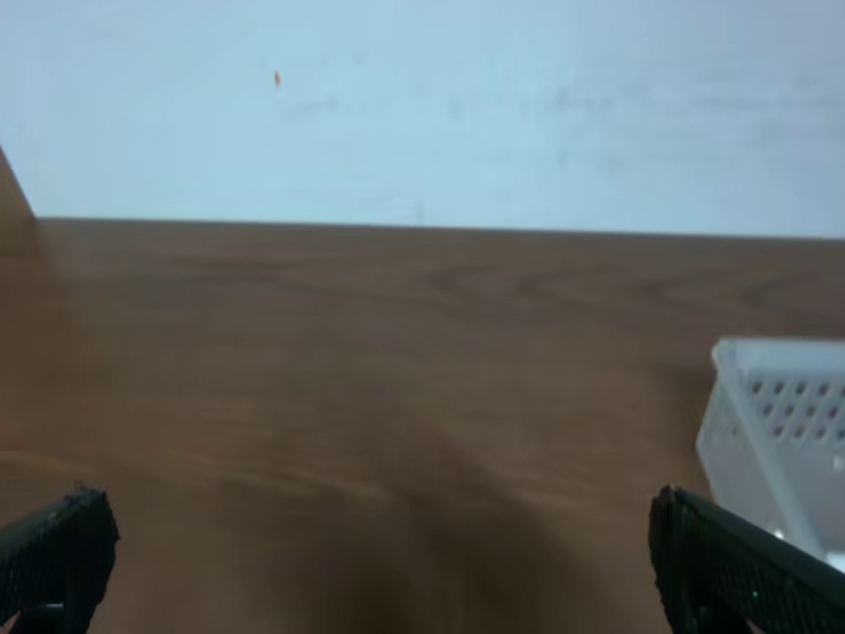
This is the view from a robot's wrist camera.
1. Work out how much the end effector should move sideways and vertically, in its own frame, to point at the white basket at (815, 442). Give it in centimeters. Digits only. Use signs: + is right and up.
[30.2, -17.5]
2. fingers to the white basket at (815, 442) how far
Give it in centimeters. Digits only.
42.4
